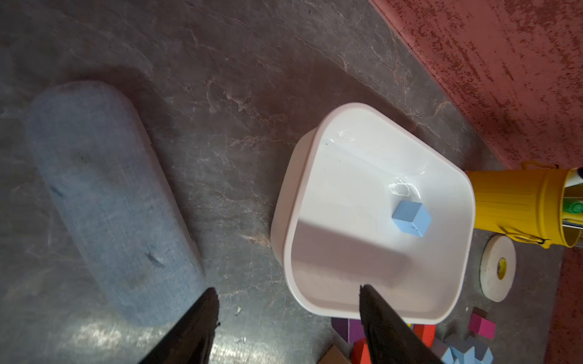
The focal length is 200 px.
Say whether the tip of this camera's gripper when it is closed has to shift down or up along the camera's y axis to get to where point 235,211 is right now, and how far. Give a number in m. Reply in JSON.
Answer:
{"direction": "up", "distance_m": 0.023}

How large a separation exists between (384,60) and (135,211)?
31.3 centimetres

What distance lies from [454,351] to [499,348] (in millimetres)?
221

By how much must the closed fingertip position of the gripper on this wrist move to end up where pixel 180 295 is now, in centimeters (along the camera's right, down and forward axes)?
(-7.8, 2.7, 5.1)

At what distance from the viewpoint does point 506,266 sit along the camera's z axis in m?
0.416

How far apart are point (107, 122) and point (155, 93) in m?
0.051

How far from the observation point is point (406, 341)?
6.3 centimetres

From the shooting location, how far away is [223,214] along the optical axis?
0.187 meters

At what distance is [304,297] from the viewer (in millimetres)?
150

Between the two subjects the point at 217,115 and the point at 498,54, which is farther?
the point at 498,54

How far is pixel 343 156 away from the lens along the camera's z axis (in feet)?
0.793

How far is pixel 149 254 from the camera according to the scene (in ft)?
0.441

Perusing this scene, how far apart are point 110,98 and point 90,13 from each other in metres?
0.075

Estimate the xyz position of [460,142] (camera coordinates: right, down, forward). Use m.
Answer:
(0.297, -0.061, 0.353)

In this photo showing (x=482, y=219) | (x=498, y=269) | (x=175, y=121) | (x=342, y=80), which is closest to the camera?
(x=175, y=121)

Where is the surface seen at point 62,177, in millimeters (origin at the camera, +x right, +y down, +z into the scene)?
(-132, -2, 119)

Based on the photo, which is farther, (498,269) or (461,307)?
(498,269)

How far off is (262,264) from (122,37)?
0.211m

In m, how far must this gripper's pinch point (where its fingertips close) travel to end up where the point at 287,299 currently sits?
0.139

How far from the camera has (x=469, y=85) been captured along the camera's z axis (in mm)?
325

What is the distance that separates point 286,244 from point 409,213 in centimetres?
19.9

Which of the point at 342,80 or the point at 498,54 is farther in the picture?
the point at 498,54

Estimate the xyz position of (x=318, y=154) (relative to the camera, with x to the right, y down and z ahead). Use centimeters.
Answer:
(3.3, -2.7, 22.8)

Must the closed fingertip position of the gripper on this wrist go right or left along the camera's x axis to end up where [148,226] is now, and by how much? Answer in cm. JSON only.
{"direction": "left", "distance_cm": 9.1}

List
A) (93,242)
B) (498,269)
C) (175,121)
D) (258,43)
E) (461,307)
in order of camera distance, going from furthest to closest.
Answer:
1. (498,269)
2. (461,307)
3. (258,43)
4. (175,121)
5. (93,242)

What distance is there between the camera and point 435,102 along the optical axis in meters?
0.321

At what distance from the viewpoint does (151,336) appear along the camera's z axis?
0.165m
